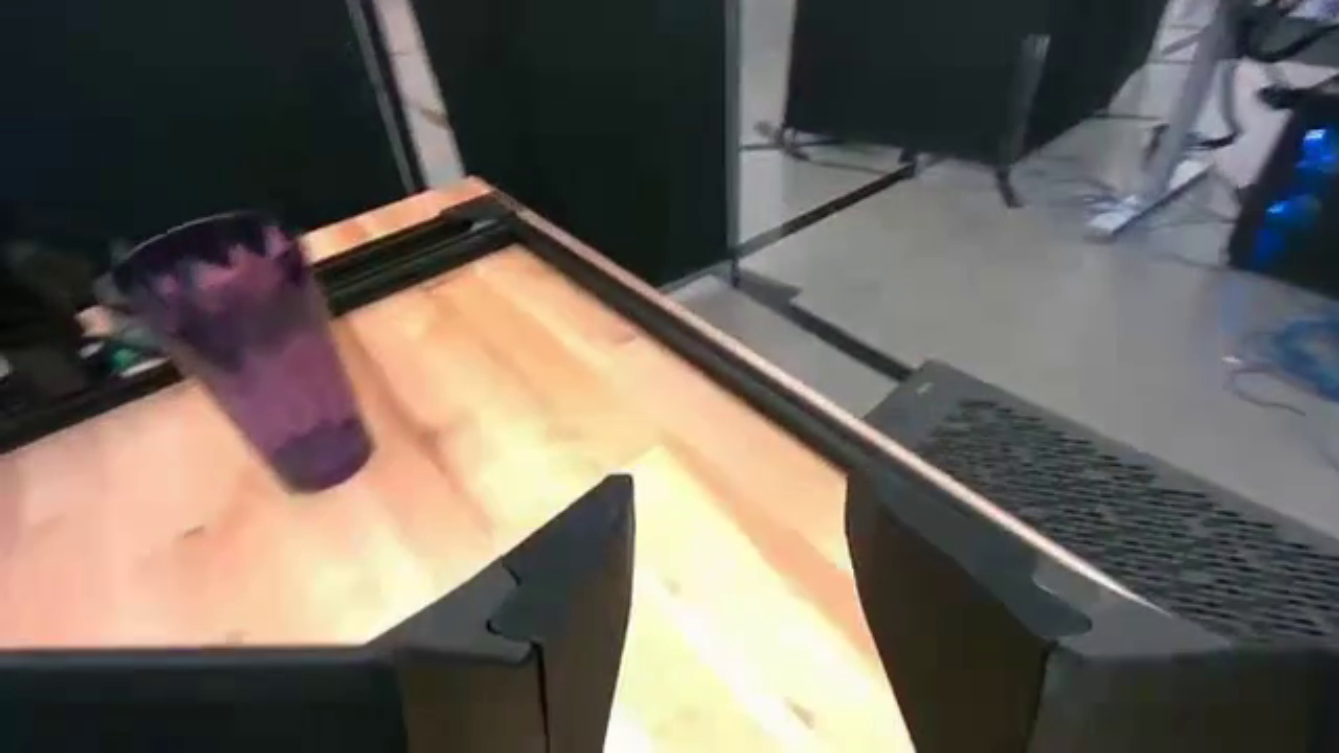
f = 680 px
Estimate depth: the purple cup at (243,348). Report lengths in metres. Looks like 0.355 m.
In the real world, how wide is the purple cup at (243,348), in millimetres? 77 mm
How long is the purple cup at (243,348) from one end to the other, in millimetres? Roughly 171 mm.
